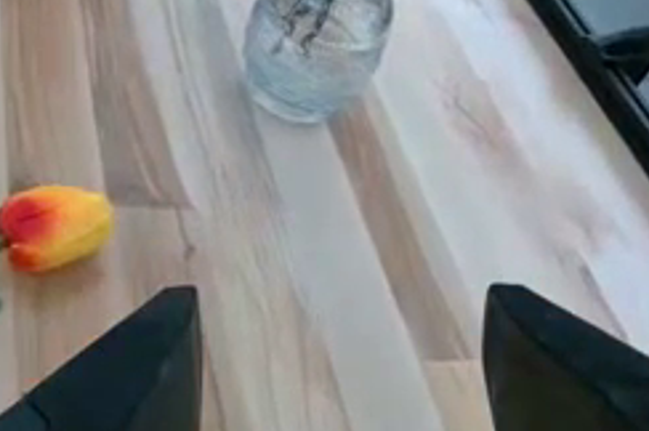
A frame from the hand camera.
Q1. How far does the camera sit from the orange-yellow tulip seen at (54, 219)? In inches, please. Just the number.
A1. 14

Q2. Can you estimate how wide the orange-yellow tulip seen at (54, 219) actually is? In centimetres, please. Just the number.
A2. 3

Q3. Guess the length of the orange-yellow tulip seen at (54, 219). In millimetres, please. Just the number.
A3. 45

